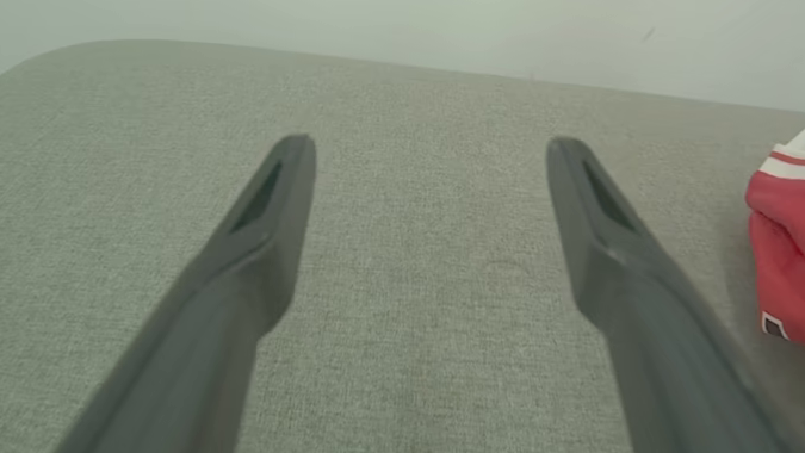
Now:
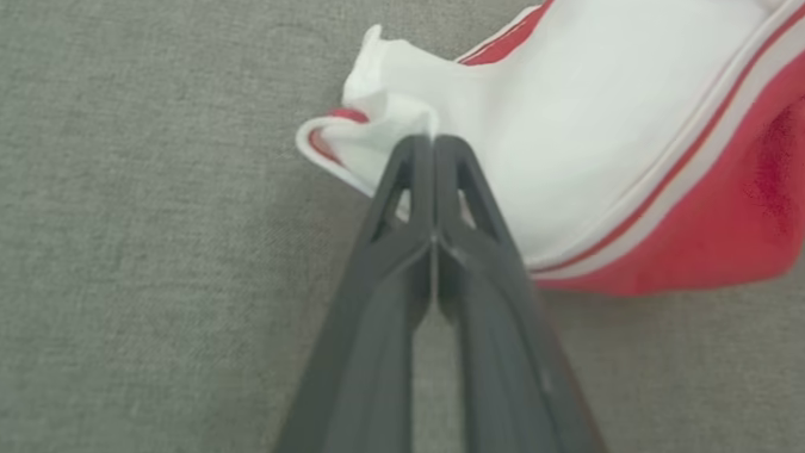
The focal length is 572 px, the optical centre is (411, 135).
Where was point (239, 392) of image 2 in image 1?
out of view
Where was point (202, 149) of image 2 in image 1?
[455, 366]
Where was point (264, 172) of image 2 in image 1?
[501, 383]
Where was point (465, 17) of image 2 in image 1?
hidden
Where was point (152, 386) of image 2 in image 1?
out of view
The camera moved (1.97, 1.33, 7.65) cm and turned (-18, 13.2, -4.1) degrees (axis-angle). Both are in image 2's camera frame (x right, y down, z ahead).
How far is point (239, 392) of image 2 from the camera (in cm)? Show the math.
Match in image 1: out of view, so can't triangulate
Estimated depth ≈ 13.3 cm
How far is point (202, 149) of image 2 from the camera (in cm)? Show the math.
Match in image 1: (455, 366)
Lens distortion: small
With the camera's turn undone = (455, 366) rotated by (18, -13.2, 4.1) degrees = (314, 174)
Parallax in x = 314 − 202 = 112 px
Pixels from centre = 314 − 411 = -97 px
Depth = (focal length × move right − pixels from centre × move ahead) / parallax = (572 × 1.97 − (-97) × 7.65) / 112 = (1126.84 − (-742.05)) / 112 = 1868.89 / 112 = 16.7 cm
